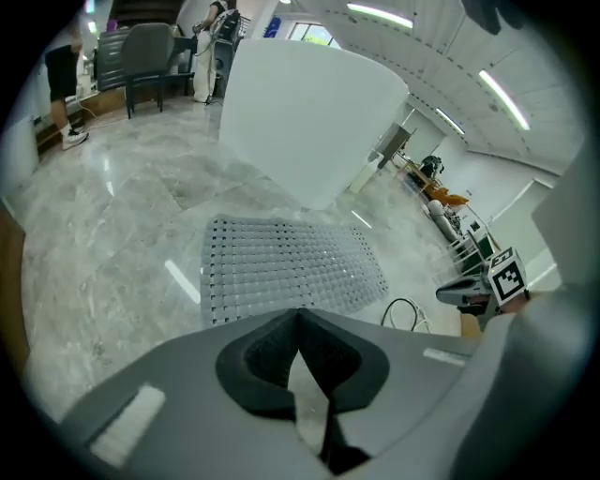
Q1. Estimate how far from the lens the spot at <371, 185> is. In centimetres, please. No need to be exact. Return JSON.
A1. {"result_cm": 122}

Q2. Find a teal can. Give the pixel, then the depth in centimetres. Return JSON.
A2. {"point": null, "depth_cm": null}

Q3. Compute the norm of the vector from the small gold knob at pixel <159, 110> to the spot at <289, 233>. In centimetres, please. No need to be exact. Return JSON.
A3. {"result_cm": null}

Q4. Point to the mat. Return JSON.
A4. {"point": [292, 267]}

